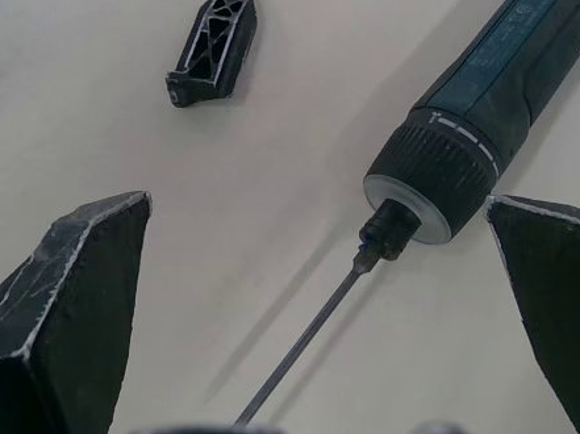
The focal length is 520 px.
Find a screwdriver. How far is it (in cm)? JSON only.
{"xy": [443, 159], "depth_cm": 15.5}
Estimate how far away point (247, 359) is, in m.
0.16
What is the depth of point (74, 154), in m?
0.20
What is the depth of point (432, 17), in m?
0.21
